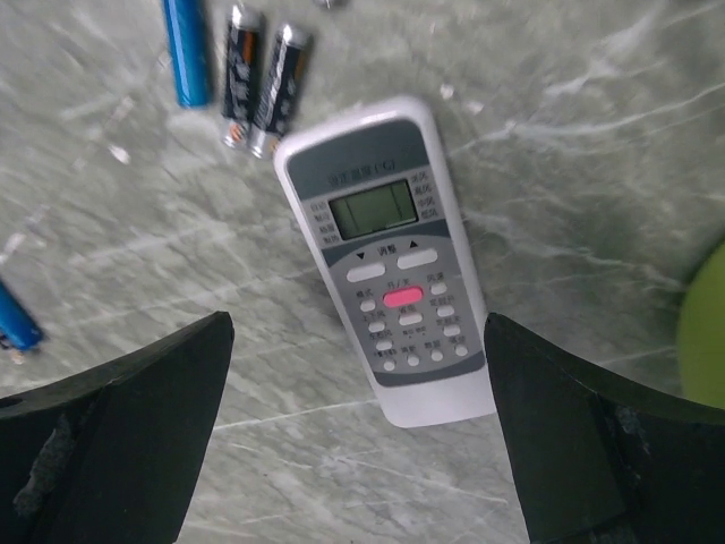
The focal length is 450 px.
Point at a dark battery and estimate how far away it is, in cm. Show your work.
Pixel: (278, 99)
Opposite edges: (261, 158), (297, 27)
Span in the image = √((297 − 261)² + (158 − 27)²) = 136 px
Real span ≈ 4.3 cm
Depth = focal length × real span / span in the image = 450 × 4.3 / 136 = 14.2 cm
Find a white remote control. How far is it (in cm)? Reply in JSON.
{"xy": [364, 176], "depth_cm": 14.3}
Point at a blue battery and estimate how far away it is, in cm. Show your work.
Pixel: (185, 25)
Opposite edges: (171, 54), (206, 50)
Span in the image = √((206 − 171)² + (54 − 50)²) = 35 px
Real span ≈ 1.1 cm
Depth = focal length × real span / span in the image = 450 × 1.1 / 35 = 14.1 cm
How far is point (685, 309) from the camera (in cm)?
16.0
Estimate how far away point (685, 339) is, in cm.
15.6
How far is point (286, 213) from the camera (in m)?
0.171
